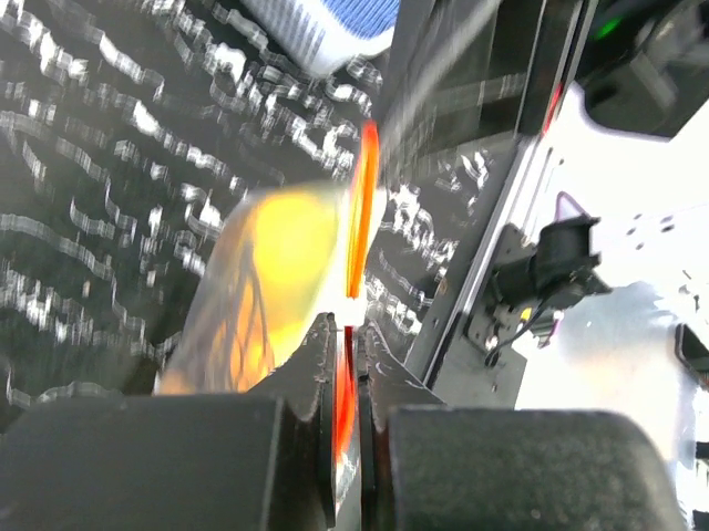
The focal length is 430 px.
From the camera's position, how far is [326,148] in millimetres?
499

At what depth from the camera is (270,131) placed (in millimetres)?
469

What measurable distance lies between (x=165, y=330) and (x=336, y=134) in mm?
293

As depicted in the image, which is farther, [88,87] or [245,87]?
[245,87]

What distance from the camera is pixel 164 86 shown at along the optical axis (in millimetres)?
423

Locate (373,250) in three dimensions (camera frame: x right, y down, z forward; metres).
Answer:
(0.020, -0.022, 0.493)

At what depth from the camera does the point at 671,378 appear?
722 mm

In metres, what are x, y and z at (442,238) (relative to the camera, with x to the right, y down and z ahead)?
(0.110, -0.040, 0.553)

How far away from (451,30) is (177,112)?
35.9 centimetres

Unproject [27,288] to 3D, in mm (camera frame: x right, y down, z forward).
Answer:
(-250, 14, 325)

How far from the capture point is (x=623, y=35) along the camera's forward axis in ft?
0.73

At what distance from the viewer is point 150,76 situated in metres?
0.42

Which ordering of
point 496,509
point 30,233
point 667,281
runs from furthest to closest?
point 667,281
point 30,233
point 496,509

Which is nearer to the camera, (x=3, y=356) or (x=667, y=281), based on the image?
(x=3, y=356)

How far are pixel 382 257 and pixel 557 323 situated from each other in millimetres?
293

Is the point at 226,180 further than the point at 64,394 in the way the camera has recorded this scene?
Yes

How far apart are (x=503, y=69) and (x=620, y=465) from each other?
168mm

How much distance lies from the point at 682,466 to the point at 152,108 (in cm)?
88.7

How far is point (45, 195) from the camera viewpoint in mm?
348

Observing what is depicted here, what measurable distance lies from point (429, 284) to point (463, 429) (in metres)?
0.49

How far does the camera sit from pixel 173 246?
386mm

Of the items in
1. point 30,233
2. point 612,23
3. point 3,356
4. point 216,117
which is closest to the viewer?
point 612,23

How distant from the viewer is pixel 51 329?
326 millimetres
